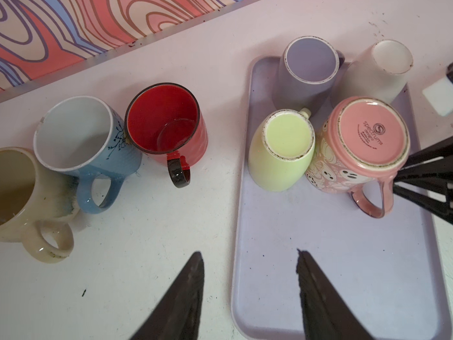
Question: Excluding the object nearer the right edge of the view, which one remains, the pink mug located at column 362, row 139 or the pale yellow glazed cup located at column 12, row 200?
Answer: The pale yellow glazed cup.

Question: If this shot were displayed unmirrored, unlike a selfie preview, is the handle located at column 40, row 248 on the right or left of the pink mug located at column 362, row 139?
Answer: Left.

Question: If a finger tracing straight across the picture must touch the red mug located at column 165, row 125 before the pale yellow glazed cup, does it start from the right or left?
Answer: Right.

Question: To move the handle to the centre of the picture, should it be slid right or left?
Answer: Right.

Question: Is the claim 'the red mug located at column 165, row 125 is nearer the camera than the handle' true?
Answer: No.

